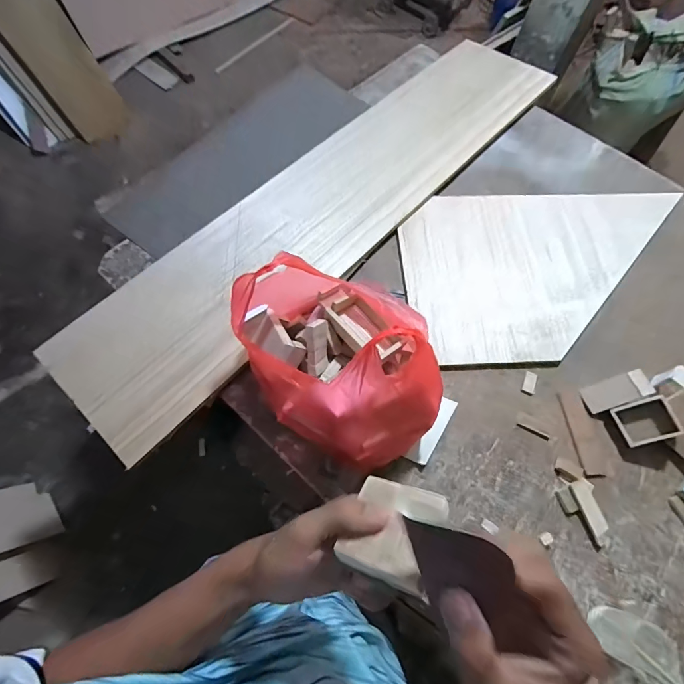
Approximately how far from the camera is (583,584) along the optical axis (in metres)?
0.61

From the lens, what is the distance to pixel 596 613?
579mm

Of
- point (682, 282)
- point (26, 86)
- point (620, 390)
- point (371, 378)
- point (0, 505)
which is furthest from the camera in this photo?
point (26, 86)

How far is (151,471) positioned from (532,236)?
1440mm

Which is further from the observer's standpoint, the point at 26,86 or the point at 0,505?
the point at 26,86

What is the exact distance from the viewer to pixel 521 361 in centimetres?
74.7

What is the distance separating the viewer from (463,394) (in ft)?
2.44

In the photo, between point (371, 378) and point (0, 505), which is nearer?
point (371, 378)

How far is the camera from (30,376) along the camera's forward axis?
1585mm

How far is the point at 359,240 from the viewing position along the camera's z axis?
33.17 inches

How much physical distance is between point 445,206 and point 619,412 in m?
0.57

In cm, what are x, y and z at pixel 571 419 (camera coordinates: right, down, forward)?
(44.7, 15.1, 72.1)

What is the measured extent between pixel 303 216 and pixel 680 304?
874 millimetres

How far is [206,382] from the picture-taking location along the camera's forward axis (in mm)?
687

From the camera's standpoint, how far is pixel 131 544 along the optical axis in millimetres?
1301

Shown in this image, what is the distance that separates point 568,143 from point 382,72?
22.49 inches

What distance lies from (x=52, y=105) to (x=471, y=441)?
227.8 centimetres

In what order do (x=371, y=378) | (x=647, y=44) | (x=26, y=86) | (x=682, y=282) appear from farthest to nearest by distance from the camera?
(x=26, y=86) > (x=647, y=44) > (x=682, y=282) > (x=371, y=378)

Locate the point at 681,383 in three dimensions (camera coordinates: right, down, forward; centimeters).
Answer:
(63.3, 7.7, 68.9)

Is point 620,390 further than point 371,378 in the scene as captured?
Yes

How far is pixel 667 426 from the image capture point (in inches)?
25.88

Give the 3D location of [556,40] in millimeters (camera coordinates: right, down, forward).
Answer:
(766, -1077, 1320)

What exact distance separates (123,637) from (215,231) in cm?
75.2
